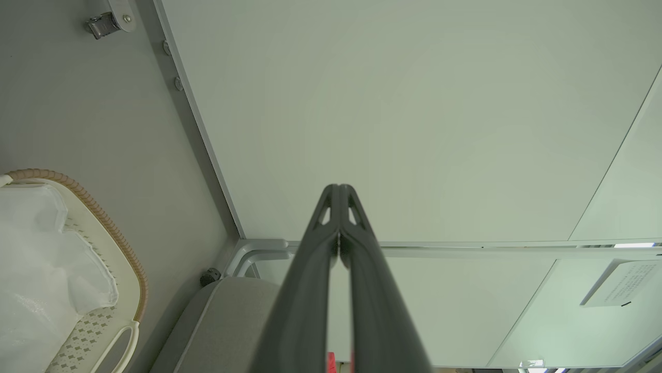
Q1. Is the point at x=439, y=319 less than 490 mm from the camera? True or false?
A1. False.

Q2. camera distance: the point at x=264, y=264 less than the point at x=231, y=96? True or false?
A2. False.

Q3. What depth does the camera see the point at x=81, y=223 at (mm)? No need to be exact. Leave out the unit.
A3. 349

